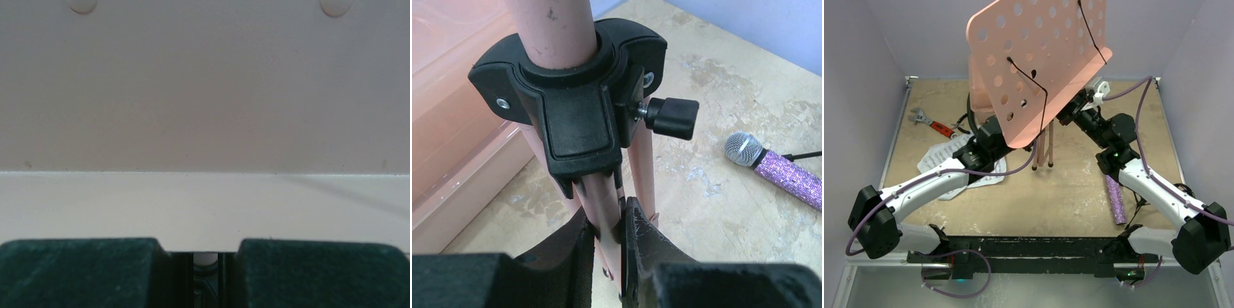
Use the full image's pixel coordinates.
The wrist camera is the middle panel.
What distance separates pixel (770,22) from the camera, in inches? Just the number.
22.1
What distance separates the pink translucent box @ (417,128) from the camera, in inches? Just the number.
11.1
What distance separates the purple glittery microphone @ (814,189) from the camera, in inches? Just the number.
14.7
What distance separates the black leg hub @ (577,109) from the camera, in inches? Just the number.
3.3
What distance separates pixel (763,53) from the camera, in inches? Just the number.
22.6
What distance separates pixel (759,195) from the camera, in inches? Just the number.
16.1
